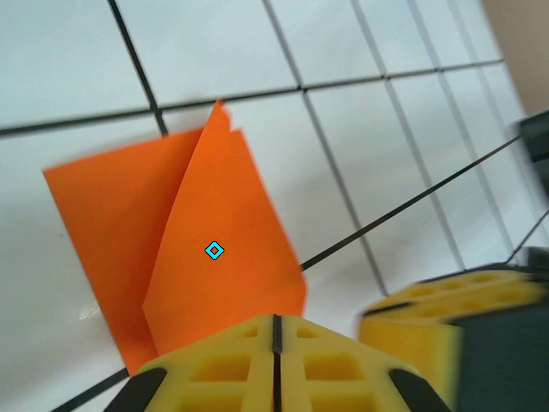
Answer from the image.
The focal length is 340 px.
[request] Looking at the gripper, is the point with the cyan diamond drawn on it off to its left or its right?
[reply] left
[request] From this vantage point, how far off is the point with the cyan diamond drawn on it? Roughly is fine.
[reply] 160 millimetres
